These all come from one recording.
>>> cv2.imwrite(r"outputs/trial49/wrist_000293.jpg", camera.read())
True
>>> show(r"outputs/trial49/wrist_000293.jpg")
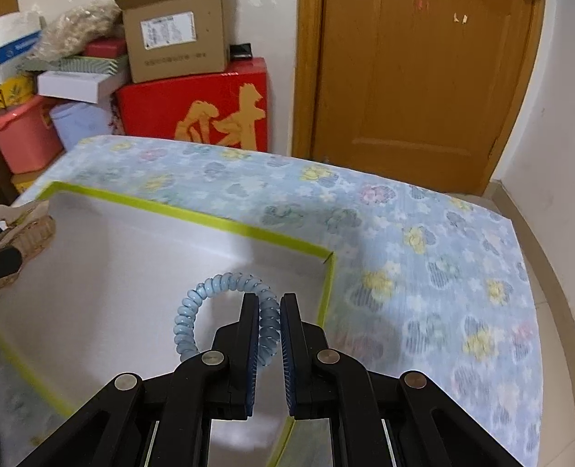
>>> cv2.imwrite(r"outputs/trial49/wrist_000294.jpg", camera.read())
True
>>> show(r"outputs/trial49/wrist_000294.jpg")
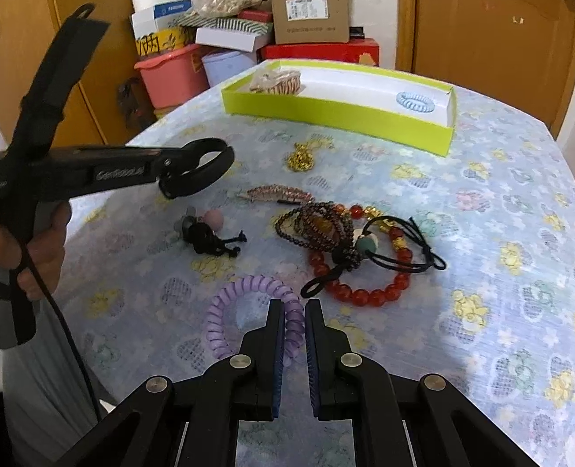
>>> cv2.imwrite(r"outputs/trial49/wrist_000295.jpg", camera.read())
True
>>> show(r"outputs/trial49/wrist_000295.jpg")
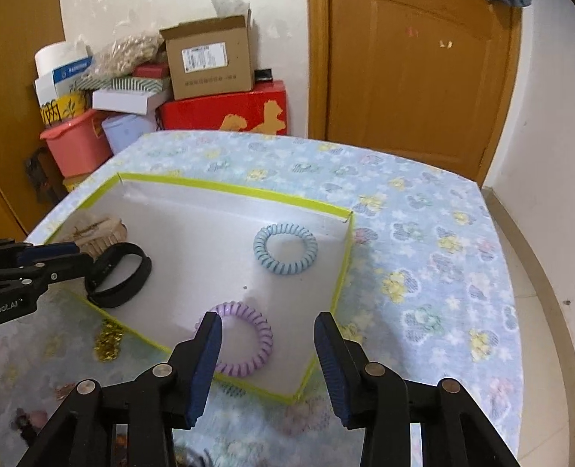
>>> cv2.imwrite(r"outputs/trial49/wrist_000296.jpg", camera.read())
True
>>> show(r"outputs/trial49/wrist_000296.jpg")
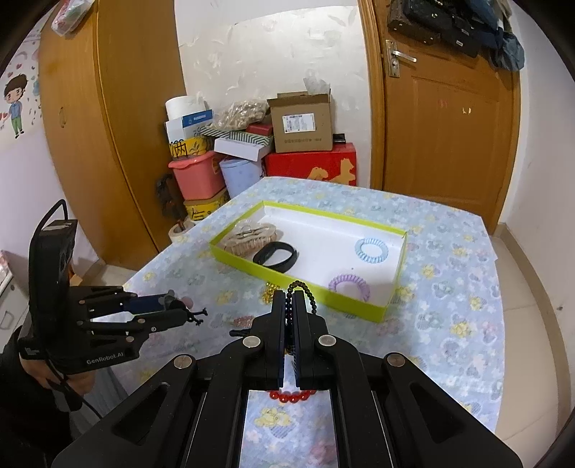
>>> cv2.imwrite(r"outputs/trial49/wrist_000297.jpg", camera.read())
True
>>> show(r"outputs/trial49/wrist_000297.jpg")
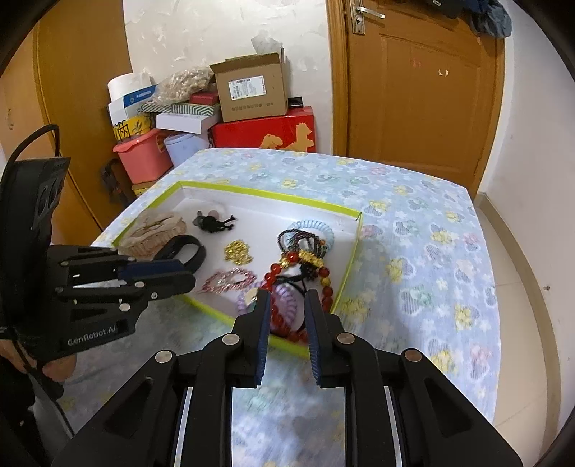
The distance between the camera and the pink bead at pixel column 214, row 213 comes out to 272 mm.
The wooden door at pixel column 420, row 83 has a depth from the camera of 619 mm.
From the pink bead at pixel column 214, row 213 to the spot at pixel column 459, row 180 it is 1278 mm.
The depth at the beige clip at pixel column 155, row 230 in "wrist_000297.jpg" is 229 mm.
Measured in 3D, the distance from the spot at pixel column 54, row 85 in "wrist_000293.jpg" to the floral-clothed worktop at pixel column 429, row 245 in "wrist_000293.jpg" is 796 mm.
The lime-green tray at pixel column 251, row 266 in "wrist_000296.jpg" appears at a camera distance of 301 mm.
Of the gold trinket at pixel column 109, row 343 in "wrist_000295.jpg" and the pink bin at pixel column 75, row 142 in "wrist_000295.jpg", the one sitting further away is the pink bin.
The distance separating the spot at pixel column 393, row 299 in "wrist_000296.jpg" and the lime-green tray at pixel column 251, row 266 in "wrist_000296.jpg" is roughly 195 mm.
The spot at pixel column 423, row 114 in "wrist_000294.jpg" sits 286 mm from the camera.
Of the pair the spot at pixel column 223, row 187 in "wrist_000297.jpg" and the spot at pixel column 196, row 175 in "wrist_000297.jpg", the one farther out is the spot at pixel column 196, row 175 in "wrist_000297.jpg".
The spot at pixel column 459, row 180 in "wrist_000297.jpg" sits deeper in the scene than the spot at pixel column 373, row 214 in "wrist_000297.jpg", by 656 mm.
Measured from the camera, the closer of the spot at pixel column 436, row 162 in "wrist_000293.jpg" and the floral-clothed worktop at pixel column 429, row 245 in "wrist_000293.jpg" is the floral-clothed worktop at pixel column 429, row 245 in "wrist_000293.jpg".
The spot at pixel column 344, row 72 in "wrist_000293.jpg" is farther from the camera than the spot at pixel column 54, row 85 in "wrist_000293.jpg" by 284 mm.
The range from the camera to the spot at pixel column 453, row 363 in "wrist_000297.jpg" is 126 mm.
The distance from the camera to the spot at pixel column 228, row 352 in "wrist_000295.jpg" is 159 mm.
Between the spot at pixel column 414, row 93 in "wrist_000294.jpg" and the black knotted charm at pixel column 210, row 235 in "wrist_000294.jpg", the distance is 336 mm.
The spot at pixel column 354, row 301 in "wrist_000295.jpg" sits 188 mm from the camera.
